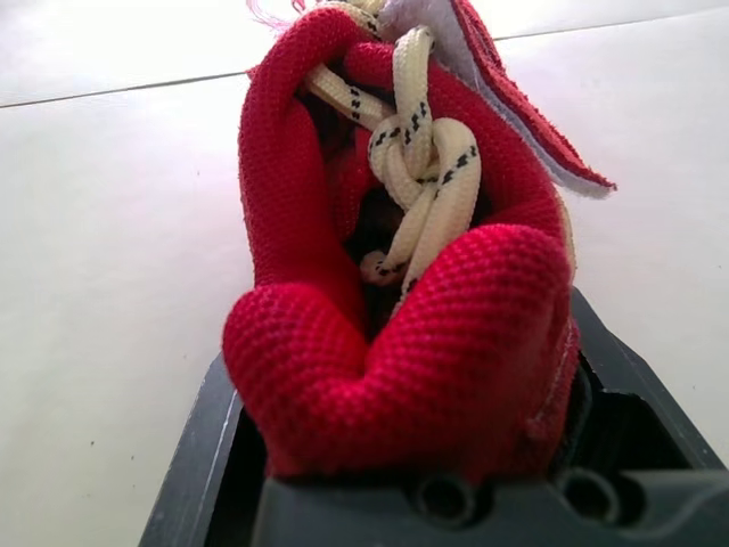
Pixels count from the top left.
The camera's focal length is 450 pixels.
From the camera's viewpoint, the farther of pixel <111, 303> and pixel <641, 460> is pixel <111, 303>.
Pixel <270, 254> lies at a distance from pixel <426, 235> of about 25 millimetres.
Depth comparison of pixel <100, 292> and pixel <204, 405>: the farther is pixel <100, 292>.
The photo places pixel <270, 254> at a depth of 72 millimetres.
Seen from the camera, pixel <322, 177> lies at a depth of 76 millimetres.
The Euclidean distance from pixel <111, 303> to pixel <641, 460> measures 123 millimetres.
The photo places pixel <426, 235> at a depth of 69 millimetres.
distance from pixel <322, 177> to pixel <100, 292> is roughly 83 millimetres
